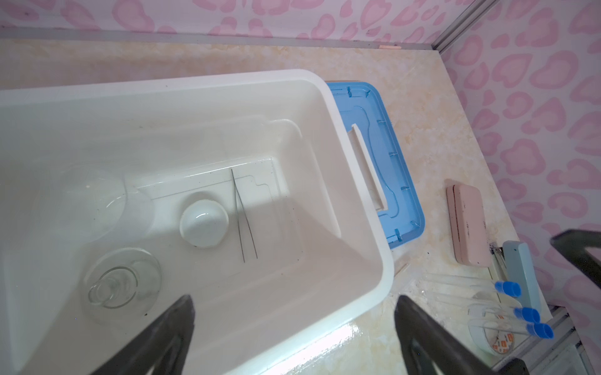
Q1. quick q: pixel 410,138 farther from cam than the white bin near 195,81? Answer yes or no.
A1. yes

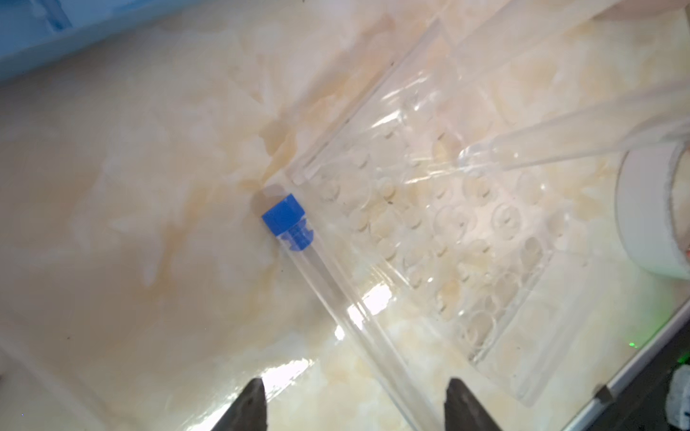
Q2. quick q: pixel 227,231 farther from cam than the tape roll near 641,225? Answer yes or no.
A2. no

